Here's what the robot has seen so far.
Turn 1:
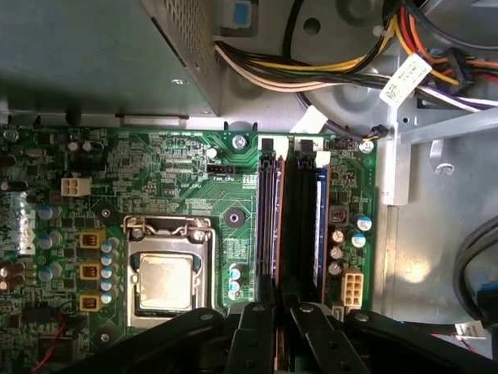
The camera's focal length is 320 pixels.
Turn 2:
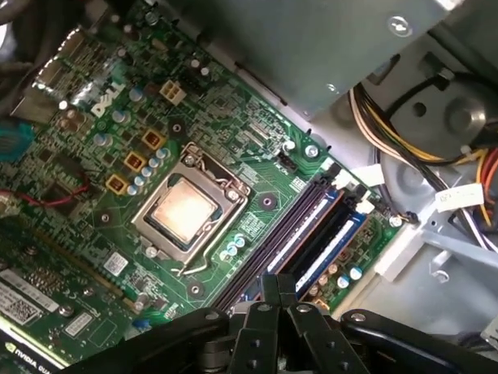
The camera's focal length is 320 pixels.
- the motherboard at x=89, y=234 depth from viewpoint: 21 cm
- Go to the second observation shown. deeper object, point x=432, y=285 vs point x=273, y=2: point x=432, y=285
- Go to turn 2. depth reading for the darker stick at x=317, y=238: 19 cm
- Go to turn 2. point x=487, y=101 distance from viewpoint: 22 cm
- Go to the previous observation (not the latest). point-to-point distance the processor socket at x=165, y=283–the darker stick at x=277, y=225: 8 cm
